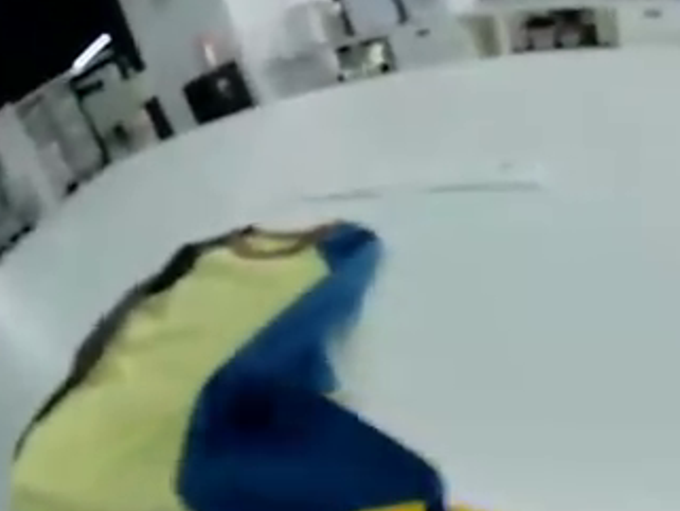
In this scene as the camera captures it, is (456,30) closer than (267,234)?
No

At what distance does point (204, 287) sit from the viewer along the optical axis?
0.436 meters

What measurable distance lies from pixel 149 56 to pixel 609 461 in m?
3.630

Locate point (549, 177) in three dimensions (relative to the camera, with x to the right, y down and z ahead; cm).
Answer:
(18.9, -7.6, 37.2)

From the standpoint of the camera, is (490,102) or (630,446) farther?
(490,102)

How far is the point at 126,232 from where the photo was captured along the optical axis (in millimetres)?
753

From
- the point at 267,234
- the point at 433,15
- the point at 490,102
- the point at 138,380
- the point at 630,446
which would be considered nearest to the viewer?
the point at 630,446

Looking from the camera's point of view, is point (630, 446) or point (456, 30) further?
point (456, 30)

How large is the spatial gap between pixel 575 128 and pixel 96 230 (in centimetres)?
93.3

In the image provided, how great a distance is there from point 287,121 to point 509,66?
17.57 inches

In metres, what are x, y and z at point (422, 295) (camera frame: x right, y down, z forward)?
(0.058, 0.029, 0.310)

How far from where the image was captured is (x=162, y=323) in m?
0.416

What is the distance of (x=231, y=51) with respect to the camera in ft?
8.760

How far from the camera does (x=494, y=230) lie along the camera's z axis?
33.8 cm

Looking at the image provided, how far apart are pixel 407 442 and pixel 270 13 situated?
3.127 meters

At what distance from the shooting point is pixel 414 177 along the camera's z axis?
462 millimetres

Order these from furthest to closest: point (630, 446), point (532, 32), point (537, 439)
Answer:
point (532, 32) → point (537, 439) → point (630, 446)

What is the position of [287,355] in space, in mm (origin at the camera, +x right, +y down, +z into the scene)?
(-35, 63, 280)

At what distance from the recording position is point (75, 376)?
0.385 metres

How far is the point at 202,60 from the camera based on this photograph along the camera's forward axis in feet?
8.914

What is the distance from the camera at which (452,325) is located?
275mm

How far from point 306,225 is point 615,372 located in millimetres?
335

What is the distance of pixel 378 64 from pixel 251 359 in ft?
10.705
